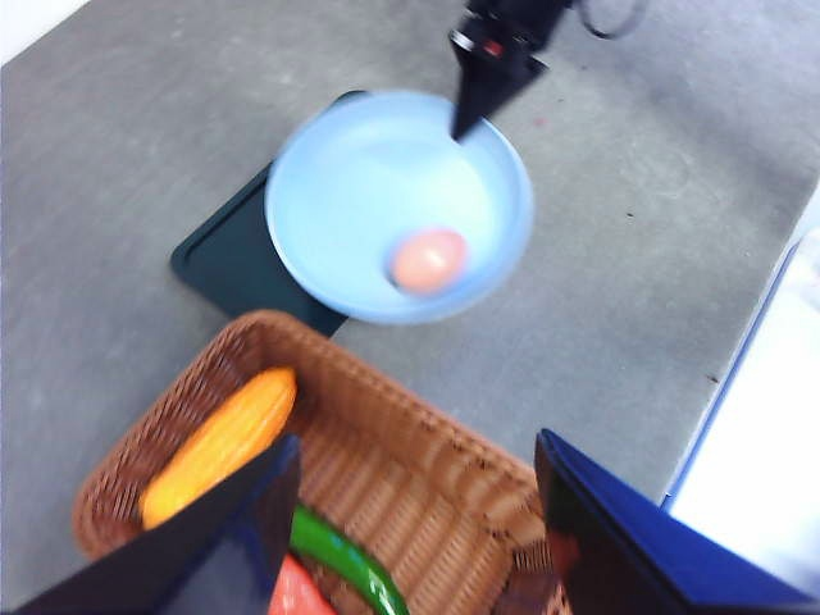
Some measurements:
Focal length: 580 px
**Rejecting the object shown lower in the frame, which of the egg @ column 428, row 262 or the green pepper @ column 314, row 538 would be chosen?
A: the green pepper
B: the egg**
B

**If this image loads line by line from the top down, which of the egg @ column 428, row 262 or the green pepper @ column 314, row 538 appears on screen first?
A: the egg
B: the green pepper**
A

